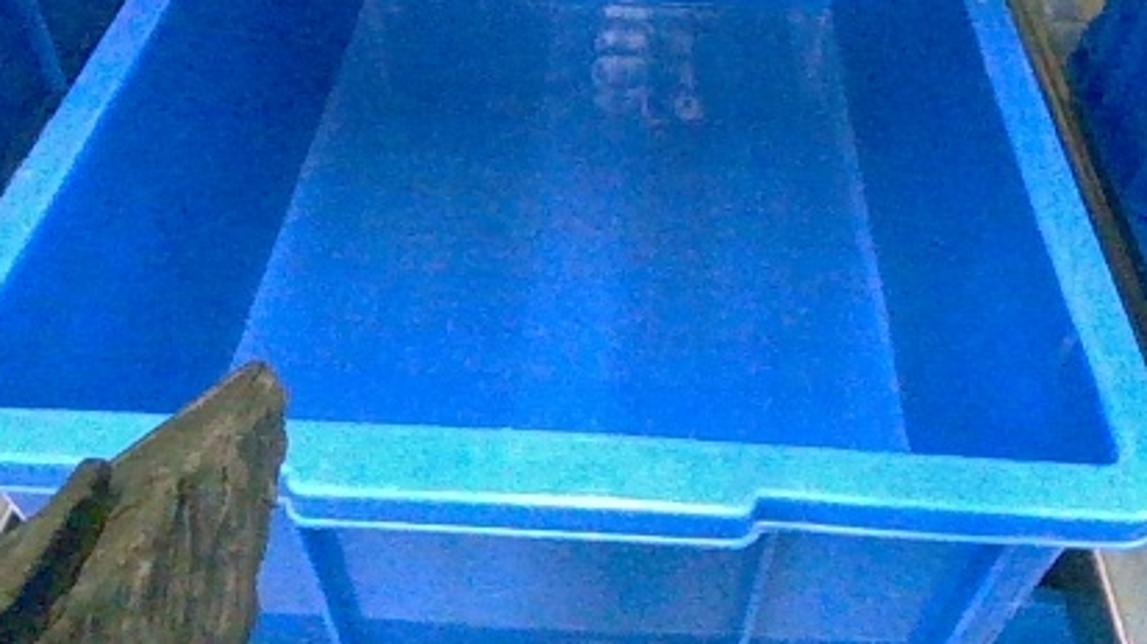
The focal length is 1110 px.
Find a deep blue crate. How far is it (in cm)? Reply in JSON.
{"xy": [573, 104], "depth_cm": 67.7}
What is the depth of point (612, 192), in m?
0.619
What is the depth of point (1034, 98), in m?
0.417
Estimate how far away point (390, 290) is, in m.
0.556
